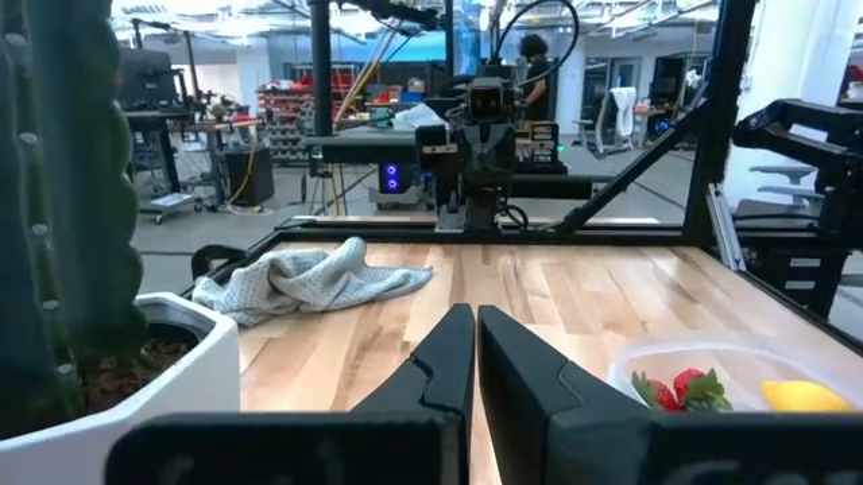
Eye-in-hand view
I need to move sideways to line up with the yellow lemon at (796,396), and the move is 24.7cm to the right.
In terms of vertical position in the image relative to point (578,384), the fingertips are further up.
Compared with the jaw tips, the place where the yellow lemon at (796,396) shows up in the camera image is lower.
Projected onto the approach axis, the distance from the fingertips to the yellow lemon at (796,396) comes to 15.7cm.
